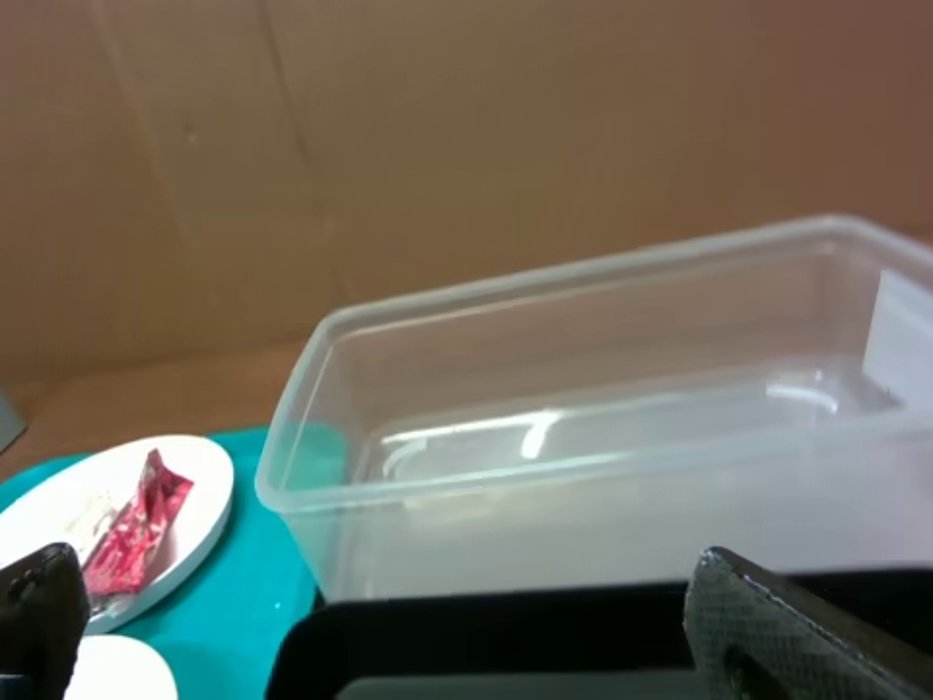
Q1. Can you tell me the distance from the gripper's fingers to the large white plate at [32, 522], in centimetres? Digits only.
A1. 43.8

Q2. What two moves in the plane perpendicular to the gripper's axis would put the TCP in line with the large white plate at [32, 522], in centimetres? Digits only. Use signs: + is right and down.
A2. [-25.1, 22.6]

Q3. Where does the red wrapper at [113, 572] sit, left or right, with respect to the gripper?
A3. left

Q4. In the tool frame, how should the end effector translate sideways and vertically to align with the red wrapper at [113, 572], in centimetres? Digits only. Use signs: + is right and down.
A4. [-15.3, 19.0]

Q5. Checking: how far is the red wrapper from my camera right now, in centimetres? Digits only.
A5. 35.2

